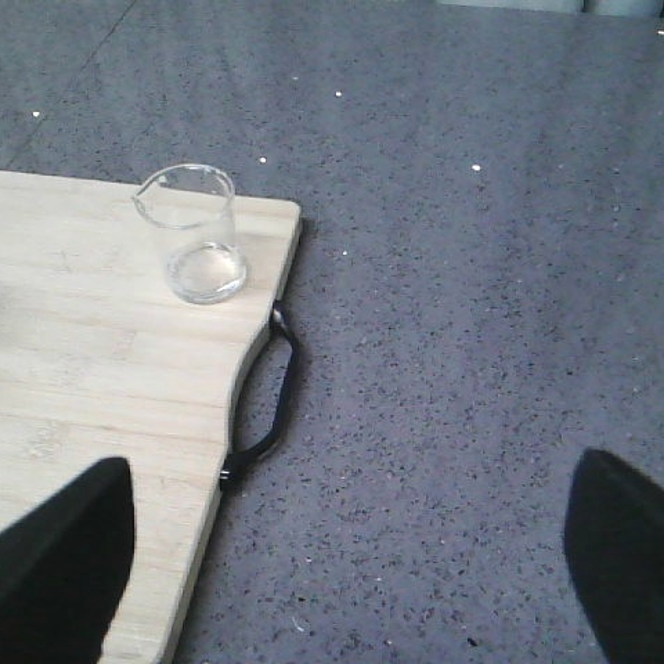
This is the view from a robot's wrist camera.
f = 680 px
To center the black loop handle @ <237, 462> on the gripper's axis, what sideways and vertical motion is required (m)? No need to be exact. Move 0.06 metres to the left and 0.10 metres down.
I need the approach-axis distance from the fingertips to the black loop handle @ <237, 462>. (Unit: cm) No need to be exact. It's 17 centimetres.
